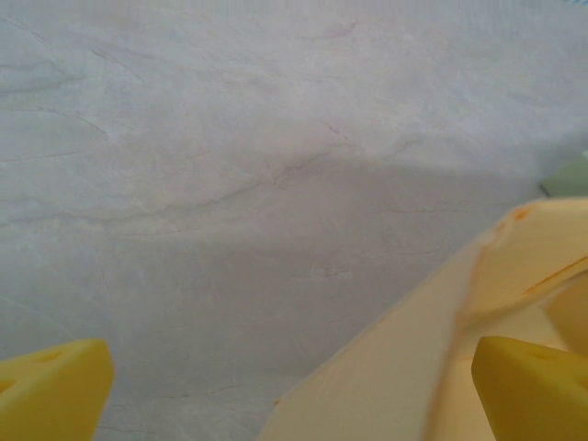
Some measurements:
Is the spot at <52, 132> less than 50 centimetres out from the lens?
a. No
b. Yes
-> b
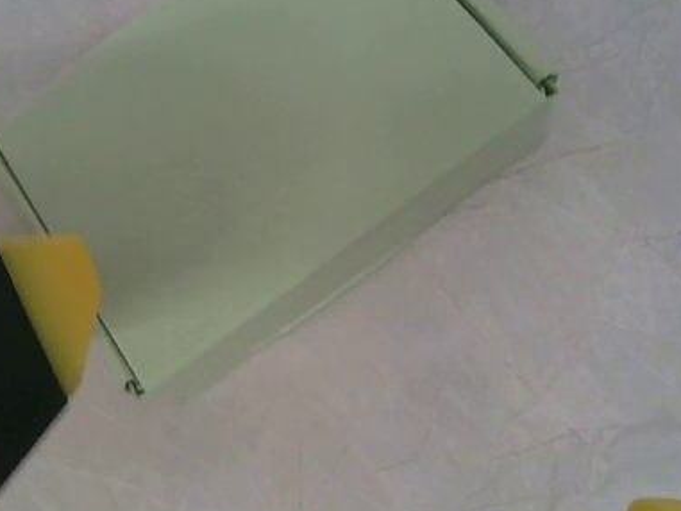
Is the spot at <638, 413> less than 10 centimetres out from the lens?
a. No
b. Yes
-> a
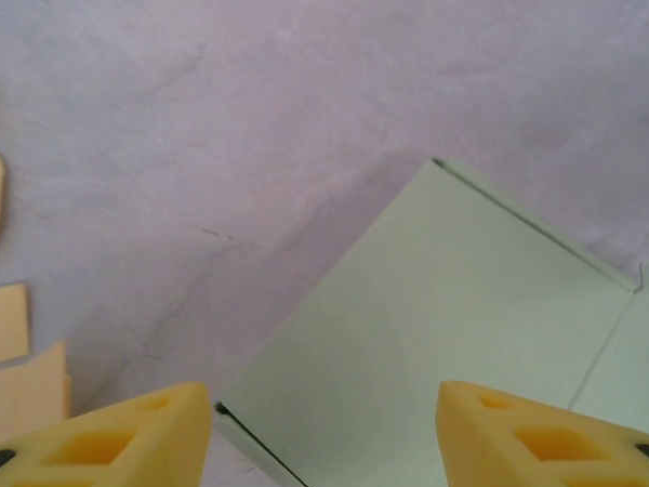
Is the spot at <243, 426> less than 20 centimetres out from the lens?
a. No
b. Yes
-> b
